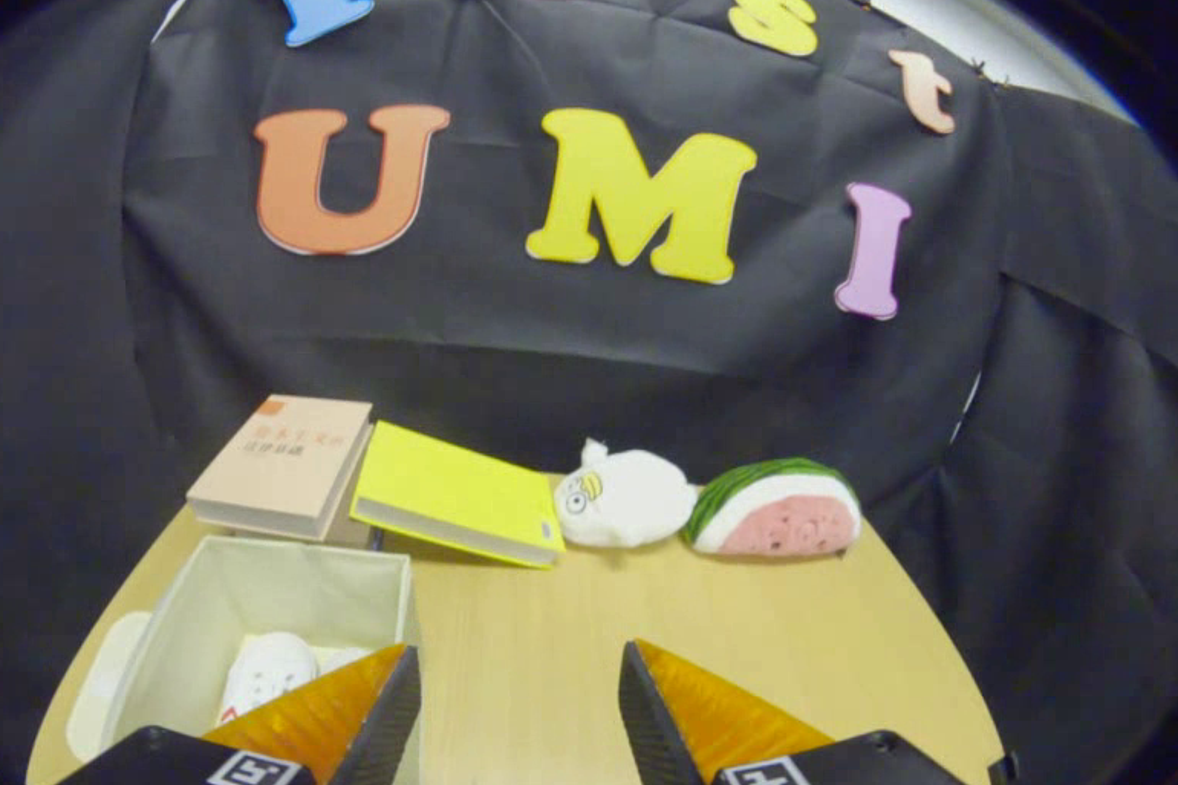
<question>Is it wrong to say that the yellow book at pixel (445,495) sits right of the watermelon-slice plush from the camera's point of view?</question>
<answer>yes</answer>
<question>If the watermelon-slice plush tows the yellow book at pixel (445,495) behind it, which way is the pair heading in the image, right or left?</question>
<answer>right</answer>
